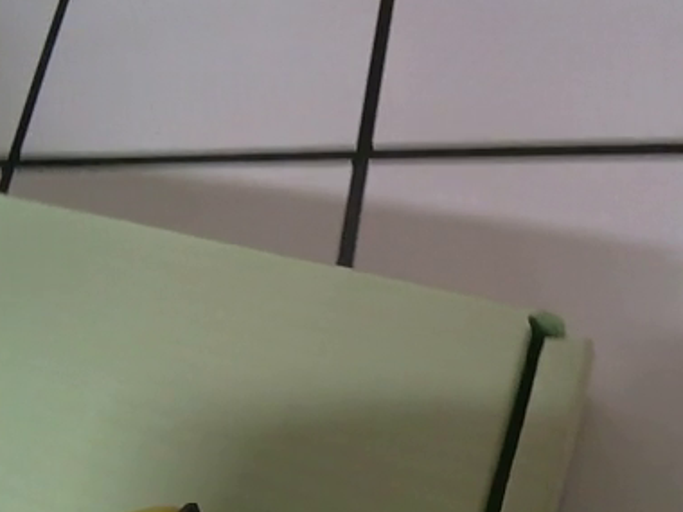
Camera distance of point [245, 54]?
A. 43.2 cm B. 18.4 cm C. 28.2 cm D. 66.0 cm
B
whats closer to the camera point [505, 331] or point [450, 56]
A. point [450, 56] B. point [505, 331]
B
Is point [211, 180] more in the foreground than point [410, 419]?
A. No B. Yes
A
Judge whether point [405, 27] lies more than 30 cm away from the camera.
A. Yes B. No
B
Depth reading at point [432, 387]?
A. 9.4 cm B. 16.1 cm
A
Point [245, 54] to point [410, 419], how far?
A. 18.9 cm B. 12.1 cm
B
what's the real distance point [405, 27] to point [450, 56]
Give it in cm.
1.5 cm
